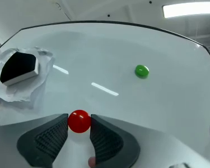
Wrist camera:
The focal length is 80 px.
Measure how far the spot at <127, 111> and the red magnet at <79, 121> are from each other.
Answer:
The vector from the spot at <127, 111> to the red magnet at <79, 121> has a length of 8.0 cm.
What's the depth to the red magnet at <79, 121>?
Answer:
The red magnet at <79, 121> lies at roughly 10.5 cm from the camera.
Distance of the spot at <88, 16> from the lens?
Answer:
The distance between the lens and the spot at <88, 16> is 180.3 cm.
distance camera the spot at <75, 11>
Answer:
The camera is separated from the spot at <75, 11> by 169.0 cm.
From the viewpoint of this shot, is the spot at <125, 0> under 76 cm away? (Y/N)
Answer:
N
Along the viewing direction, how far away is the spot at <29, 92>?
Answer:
Along the camera's viewing axis, the spot at <29, 92> is 13.3 cm out.
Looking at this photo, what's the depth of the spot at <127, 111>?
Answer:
Along the camera's viewing axis, the spot at <127, 111> is 14.6 cm out.
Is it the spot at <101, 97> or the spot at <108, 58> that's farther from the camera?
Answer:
Comparing the spot at <101, 97> with the spot at <108, 58>, the object at greater depth is the spot at <108, 58>.
